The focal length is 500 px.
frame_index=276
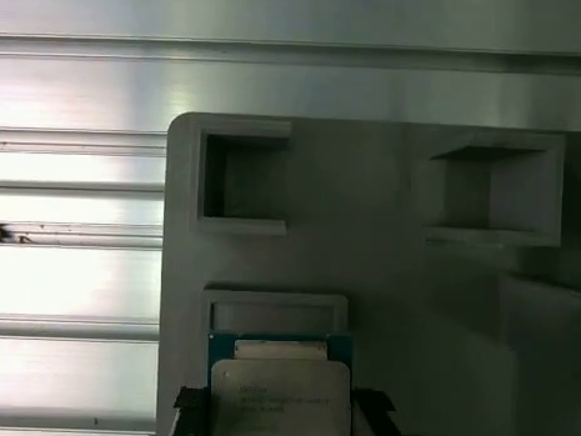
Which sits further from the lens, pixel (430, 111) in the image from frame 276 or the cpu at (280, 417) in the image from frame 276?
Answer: pixel (430, 111) in the image from frame 276
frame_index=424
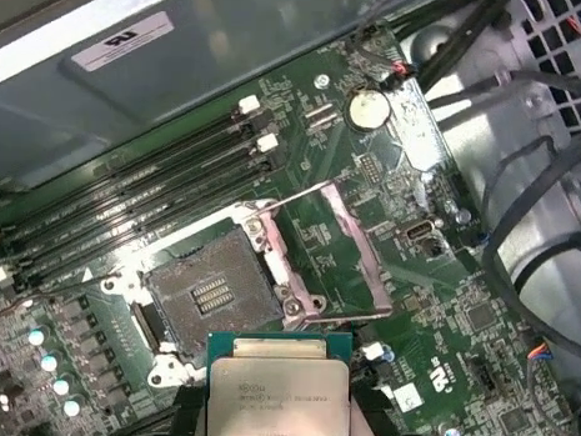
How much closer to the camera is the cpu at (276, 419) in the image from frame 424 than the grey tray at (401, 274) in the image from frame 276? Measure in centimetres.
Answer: 6.1 centimetres
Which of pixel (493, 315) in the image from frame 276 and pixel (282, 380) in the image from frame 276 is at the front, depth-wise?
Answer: pixel (282, 380) in the image from frame 276
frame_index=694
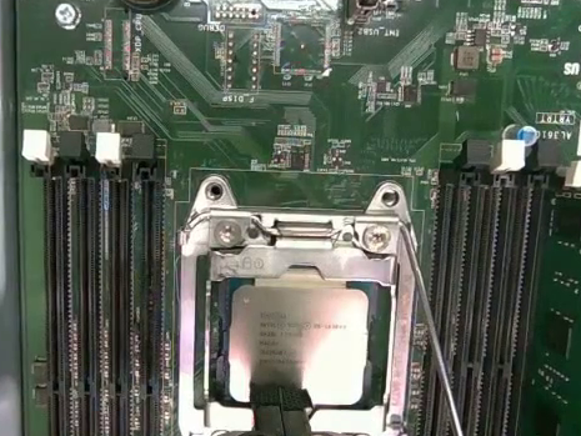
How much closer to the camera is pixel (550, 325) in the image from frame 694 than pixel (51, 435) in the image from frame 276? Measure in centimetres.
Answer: 4.3 centimetres
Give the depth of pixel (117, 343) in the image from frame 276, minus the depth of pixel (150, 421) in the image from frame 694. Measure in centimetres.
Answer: 3.9 centimetres
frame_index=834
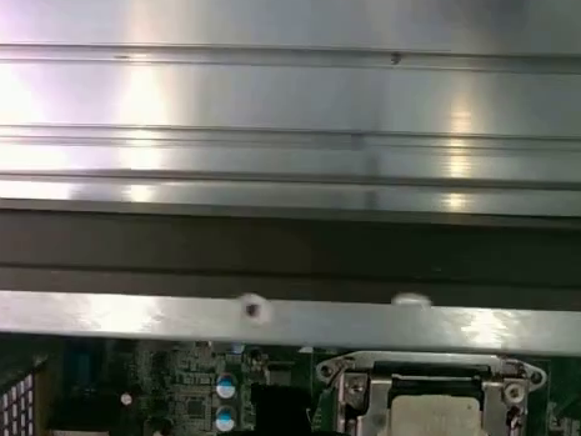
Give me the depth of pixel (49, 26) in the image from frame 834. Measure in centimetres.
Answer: 22.9 centimetres
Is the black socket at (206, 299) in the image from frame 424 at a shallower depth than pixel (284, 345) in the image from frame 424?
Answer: no
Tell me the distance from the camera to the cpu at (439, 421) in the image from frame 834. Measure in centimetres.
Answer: 22.4 centimetres
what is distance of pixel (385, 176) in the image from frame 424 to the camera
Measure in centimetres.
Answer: 26.2 centimetres
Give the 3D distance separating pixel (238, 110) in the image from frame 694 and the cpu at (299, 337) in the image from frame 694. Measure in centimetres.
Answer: 7.5 centimetres
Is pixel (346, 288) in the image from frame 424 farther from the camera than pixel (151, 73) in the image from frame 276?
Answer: yes
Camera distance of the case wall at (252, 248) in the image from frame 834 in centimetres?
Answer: 7.3 centimetres
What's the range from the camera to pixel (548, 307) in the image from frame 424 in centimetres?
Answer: 28.3 centimetres
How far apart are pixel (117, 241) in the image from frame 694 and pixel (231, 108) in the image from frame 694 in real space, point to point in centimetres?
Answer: 5.6 centimetres
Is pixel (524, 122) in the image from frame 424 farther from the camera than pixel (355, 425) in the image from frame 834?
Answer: yes
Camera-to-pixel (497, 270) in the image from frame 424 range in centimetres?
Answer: 26.3 centimetres
